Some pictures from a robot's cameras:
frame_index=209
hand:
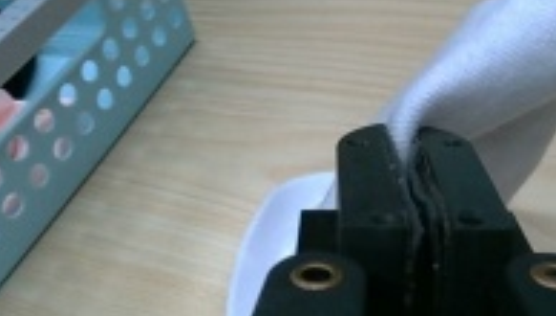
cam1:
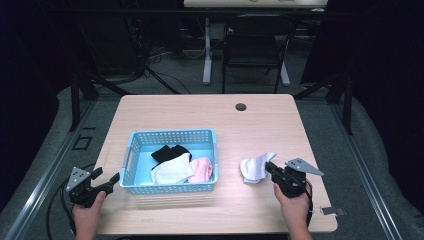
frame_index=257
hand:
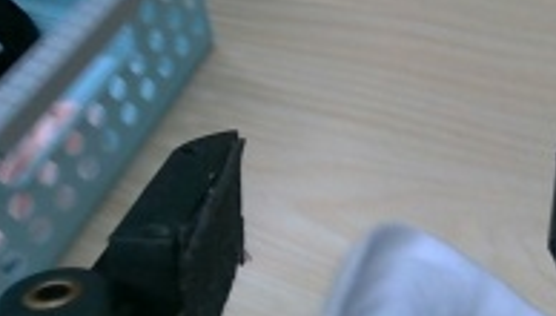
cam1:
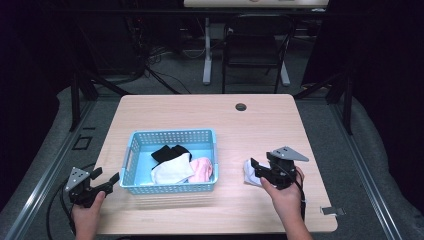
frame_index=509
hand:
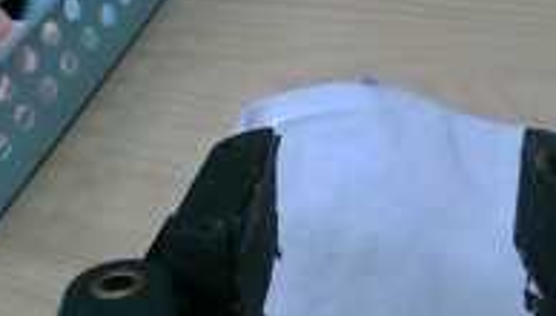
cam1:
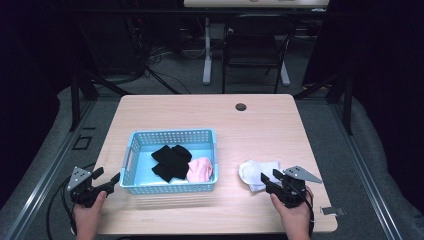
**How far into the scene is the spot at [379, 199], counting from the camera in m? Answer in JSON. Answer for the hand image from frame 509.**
{"result_m": 0.189}

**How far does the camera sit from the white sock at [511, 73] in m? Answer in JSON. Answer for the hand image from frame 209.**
{"result_m": 0.113}

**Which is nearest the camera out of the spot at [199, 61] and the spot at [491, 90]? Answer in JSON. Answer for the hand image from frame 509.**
{"result": "spot at [491, 90]"}

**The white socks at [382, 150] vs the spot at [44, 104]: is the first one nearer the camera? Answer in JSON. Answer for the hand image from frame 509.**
{"result": true}

